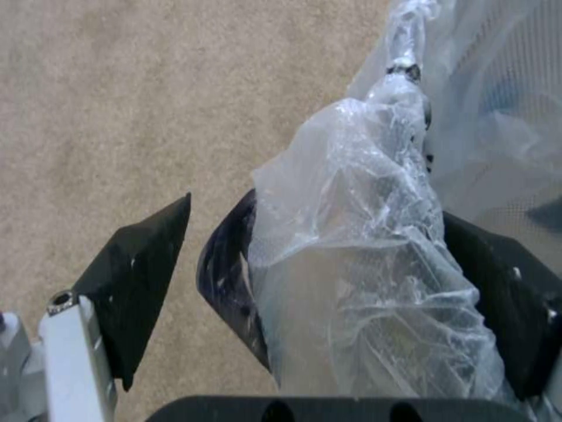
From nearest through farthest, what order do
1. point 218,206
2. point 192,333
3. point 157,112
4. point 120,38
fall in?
point 192,333 < point 218,206 < point 157,112 < point 120,38

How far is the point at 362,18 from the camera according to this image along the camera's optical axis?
1.404ft

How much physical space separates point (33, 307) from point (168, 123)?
22.8cm

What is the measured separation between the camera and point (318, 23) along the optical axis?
0.430 meters

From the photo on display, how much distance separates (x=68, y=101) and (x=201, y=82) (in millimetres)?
201

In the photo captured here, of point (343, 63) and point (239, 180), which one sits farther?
point (343, 63)

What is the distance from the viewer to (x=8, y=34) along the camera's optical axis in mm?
470

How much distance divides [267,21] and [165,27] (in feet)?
0.538

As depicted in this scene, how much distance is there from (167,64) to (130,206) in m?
0.178

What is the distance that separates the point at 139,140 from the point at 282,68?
0.213m

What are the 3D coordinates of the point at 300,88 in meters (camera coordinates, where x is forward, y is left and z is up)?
(0.393, -0.027, 0.130)

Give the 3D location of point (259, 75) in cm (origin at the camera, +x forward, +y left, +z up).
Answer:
(40.5, 3.0, 14.7)

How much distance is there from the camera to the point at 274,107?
386 mm

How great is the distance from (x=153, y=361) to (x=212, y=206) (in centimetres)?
14.3

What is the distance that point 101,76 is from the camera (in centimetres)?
42.6

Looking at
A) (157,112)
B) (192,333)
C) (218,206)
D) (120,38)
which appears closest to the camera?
(192,333)

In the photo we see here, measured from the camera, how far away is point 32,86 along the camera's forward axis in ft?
1.410

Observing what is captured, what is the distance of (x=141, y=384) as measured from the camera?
28.9 cm

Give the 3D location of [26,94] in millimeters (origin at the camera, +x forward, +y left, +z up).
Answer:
(425, 387, 135)

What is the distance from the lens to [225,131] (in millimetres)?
379

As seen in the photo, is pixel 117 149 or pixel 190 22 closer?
pixel 117 149

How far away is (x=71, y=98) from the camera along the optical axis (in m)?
0.417

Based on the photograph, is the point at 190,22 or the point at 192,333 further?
the point at 190,22
